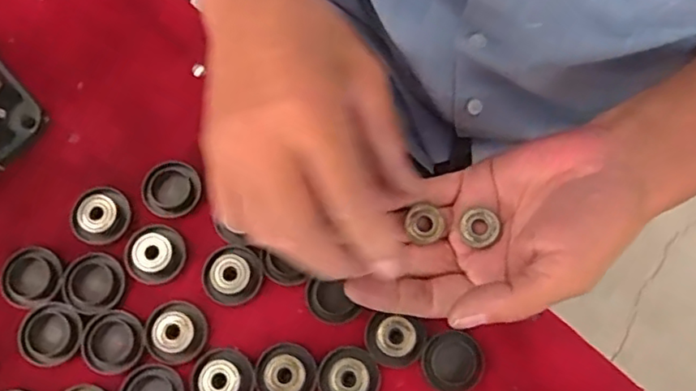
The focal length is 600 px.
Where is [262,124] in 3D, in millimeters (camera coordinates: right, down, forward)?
(-36, -30, 251)

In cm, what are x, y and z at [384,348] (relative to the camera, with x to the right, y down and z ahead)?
(2.0, 8.3, 32.7)

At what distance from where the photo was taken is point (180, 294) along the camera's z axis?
13.22 inches

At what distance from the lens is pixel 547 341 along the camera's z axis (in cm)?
32.9

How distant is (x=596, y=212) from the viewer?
0.280m

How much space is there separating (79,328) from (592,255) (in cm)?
26.8

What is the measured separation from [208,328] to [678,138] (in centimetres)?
26.3

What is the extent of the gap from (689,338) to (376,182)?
98.7 centimetres

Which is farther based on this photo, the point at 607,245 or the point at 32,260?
the point at 32,260

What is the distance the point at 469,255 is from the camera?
0.323 m

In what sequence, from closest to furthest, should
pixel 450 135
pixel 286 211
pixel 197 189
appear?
pixel 286 211
pixel 197 189
pixel 450 135

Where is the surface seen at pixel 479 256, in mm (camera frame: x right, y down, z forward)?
(70, 33, 320)

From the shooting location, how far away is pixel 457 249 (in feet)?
1.067

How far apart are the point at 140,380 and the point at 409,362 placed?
5.67 inches

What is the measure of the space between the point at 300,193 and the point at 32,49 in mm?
235

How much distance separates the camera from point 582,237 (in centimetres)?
27.8

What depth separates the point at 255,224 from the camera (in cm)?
26.9

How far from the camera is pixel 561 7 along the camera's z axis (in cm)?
32.8

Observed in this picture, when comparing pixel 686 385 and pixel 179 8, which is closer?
pixel 179 8

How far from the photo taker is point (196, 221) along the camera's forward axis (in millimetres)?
346

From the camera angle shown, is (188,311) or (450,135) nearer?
(188,311)

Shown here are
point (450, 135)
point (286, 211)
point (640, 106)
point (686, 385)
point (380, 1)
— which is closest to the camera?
point (286, 211)

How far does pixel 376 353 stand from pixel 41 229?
20.3 cm
